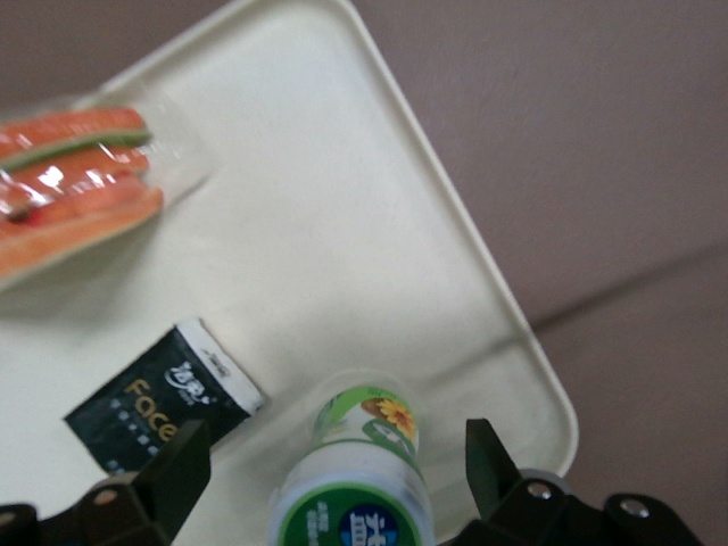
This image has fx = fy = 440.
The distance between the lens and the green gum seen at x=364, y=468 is 13.7 cm.
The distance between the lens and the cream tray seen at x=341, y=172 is 20.9 cm.
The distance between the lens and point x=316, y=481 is 13.5 cm.
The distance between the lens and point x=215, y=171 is 21.3 cm.
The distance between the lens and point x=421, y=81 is 20.6 cm.
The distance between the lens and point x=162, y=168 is 21.2 cm.
